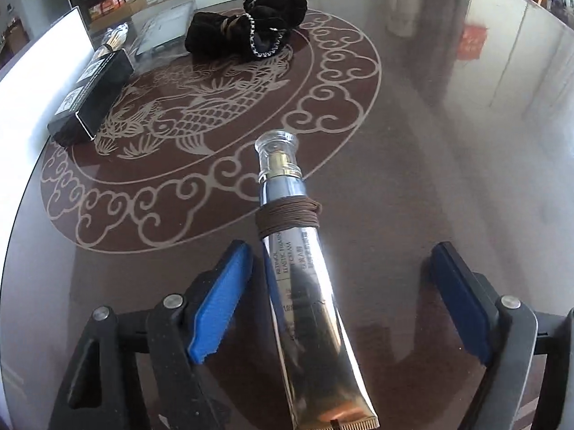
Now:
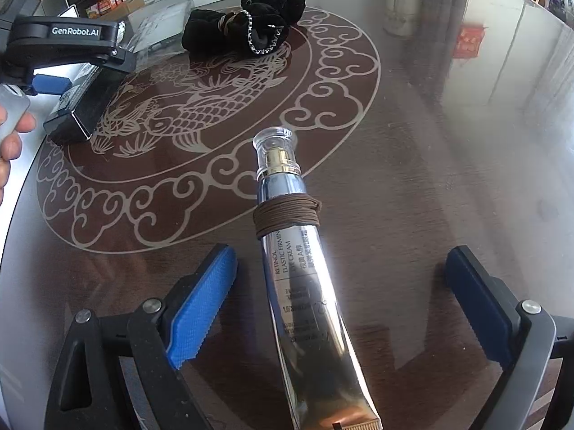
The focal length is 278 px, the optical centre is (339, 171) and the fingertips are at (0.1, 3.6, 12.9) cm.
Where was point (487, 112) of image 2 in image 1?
[489, 115]
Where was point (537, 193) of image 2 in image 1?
[539, 196]
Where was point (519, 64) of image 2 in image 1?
[521, 66]
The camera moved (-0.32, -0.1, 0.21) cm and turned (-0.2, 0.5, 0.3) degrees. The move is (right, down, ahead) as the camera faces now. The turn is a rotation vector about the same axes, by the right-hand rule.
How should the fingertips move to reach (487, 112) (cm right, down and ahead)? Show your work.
Same point in image 1: (489, 115)
Lens distortion: too large to triangulate
Estimated depth ≈ 17.6 cm
Right of the camera ≈ 10.6 cm
Down from the camera ≈ -4.2 cm
Offset = (right, down, depth) − fingertips = (10.6, -4.2, 17.6) − (0.1, 3.6, 12.9) = (10.5, -7.8, 4.7) cm
Would the fingertips close on that exact spot? no
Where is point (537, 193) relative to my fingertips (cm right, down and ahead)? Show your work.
Same point in image 1: (539, 196)
Lens distortion: too large to triangulate
Estimated depth ≈ 13.5 cm
Right of the camera ≈ 11.9 cm
Down from the camera ≈ 1.3 cm
Offset = (right, down, depth) − fingertips = (11.9, 1.3, 13.5) − (0.1, 3.6, 12.9) = (11.8, -2.3, 0.6) cm
Would the fingertips close on that exact spot? no
